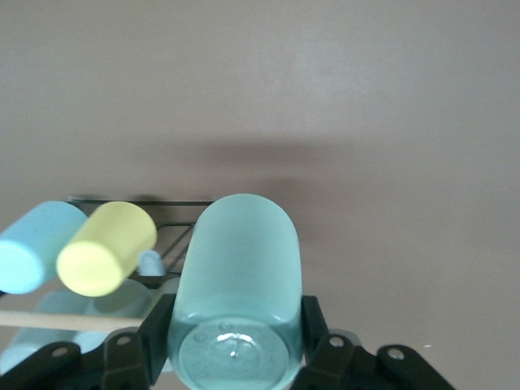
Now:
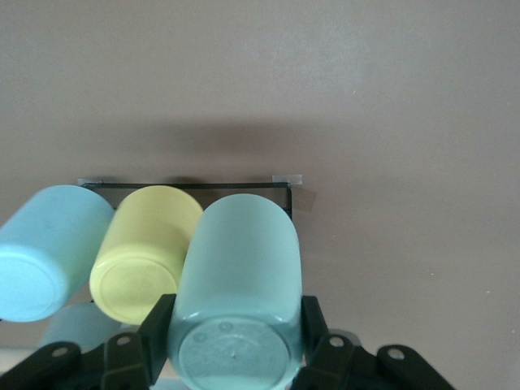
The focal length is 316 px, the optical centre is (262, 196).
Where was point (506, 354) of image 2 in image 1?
[417, 351]
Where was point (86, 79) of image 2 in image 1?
[77, 122]
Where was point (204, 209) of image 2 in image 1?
[164, 221]
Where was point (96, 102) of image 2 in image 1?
[83, 139]
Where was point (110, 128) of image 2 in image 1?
[93, 158]
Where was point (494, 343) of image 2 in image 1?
[406, 341]
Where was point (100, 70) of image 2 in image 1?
[87, 116]
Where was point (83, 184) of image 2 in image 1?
[70, 201]
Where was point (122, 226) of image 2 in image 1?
[83, 230]
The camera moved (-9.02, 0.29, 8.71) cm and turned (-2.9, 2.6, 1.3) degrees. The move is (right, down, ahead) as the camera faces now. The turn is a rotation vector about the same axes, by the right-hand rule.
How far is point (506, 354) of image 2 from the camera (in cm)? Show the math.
Same point in image 1: (417, 351)
Lens distortion: small
With the camera's turn undone = (417, 351) rotated by (2.9, -2.6, -1.3) degrees = (399, 325)
Parallax in x = 399 - 506 = -107 px
Pixels from centre = 399 - 262 = 137 px
Depth = (focal length × move right - pixels from centre × move ahead) / parallax = (316 × (-9.02) - 137 × 8.71) / (-107) = (-2850.32 - 1193.27) / (-107) = -4043.59 / (-107) = 37.8 cm
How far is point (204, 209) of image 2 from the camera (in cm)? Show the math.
Same point in image 1: (164, 221)
Lens distortion: small
With the camera's turn undone = (164, 221) rotated by (2.9, -2.6, -1.3) degrees = (149, 208)
Parallax in x = 149 - 204 = -55 px
Pixels from centre = 149 - 262 = -113 px
Depth = (focal length × move right - pixels from centre × move ahead) / parallax = (316 × (-9.02) - (-113) × 8.71) / (-55) = (-2850.32 - (-984.23)) / (-55) = -1866.09 / (-55) = 33.9 cm
